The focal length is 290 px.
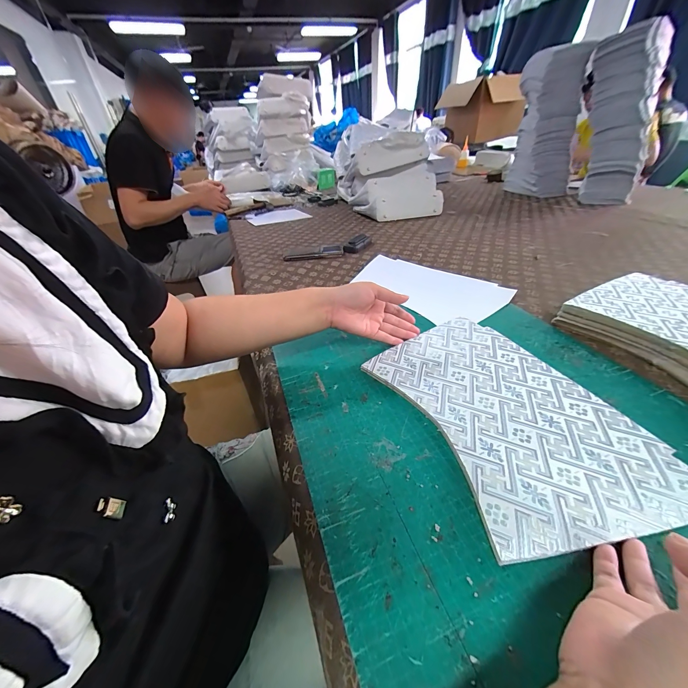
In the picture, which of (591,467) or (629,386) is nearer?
(591,467)

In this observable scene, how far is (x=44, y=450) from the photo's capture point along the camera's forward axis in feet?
0.53

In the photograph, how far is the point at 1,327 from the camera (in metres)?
0.14

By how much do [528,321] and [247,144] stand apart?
8.509 feet

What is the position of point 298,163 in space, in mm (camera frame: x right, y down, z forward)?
(-290, -1138, 1825)

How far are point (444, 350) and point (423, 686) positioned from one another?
0.34 metres

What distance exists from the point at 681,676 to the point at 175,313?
462 millimetres

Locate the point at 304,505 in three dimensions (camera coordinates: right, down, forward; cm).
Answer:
(-3.8, 15.6, 28.0)

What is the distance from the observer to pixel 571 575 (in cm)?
21.8

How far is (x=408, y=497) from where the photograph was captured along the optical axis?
271 mm

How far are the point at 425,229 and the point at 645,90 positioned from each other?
0.81 metres

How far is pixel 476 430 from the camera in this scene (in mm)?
317

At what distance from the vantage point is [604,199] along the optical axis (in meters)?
1.13

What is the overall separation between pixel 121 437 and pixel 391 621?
0.22 meters

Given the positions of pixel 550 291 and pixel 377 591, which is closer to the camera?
pixel 377 591

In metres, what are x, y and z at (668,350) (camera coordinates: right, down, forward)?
(0.422, 0.008, 0.376)

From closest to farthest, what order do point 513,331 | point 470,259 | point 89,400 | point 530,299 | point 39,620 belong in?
point 39,620 → point 89,400 → point 513,331 → point 530,299 → point 470,259

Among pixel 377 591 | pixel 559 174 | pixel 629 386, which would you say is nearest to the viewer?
pixel 377 591

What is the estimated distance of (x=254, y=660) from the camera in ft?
0.95

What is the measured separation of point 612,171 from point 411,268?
1031 millimetres

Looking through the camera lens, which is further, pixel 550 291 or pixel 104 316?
pixel 550 291

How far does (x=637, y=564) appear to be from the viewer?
209 millimetres

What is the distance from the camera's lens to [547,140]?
4.155ft
